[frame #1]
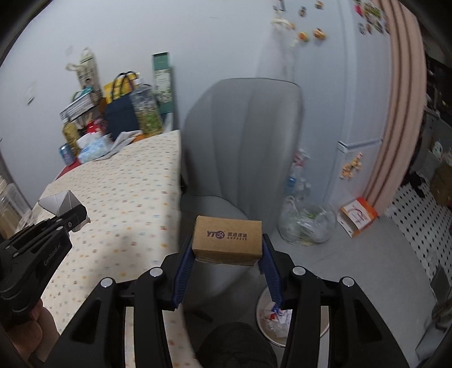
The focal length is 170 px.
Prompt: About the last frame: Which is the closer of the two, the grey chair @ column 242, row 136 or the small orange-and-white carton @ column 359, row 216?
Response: The grey chair

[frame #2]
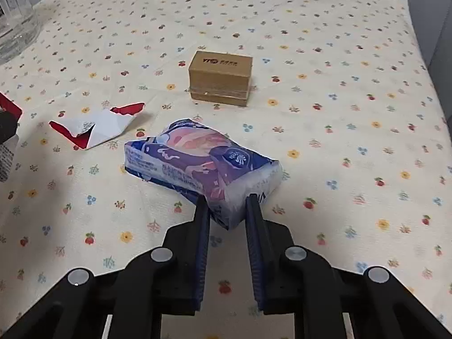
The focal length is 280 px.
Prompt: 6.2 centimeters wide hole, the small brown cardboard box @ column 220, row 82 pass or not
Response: Yep

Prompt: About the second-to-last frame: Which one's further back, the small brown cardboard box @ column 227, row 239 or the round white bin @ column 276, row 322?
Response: The round white bin

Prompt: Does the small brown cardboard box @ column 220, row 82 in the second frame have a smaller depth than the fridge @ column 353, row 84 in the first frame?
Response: Yep

